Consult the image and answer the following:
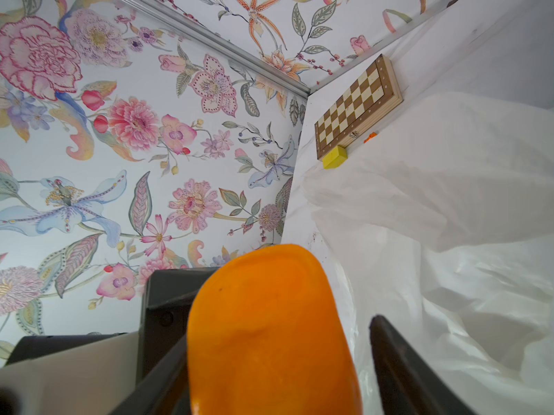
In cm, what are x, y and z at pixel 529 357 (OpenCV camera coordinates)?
(27.3, 15.1, 24.3)

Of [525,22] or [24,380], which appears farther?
[525,22]

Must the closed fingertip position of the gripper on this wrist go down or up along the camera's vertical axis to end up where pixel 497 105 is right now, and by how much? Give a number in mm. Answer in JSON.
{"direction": "up", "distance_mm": 181}

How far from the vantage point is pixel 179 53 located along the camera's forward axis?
675 mm

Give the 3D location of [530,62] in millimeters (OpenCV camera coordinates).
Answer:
(336, -180, 281)

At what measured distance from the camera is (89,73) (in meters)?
0.591

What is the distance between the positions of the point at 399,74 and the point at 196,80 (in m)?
0.558

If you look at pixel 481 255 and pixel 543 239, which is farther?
pixel 481 255

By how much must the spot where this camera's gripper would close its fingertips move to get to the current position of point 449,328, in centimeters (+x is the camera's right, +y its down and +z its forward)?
(21.2, 9.5, 18.9)

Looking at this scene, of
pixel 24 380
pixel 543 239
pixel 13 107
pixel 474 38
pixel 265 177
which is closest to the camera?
pixel 24 380

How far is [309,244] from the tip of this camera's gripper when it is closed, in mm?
553

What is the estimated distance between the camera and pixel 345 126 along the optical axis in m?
0.547

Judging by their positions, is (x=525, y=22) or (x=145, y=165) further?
(x=145, y=165)

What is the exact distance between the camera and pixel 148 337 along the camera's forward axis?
13.7 cm

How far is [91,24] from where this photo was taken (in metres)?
0.585

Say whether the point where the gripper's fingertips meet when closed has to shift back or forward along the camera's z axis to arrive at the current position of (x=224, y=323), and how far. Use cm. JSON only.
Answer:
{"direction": "back", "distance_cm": 1.9}

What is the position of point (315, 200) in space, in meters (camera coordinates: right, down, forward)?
(0.107, -0.021, 0.634)

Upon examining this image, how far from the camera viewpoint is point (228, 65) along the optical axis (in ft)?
2.416

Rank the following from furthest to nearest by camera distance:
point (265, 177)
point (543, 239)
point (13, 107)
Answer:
point (265, 177) → point (13, 107) → point (543, 239)

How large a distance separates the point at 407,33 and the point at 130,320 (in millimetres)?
946

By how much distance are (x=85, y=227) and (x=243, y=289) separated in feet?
2.310

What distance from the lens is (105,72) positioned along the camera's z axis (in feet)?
1.982

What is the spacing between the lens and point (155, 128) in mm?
661

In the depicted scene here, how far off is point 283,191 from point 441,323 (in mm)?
619

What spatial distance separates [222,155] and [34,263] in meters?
0.506

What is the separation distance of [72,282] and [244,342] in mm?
734

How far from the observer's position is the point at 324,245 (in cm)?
58.2
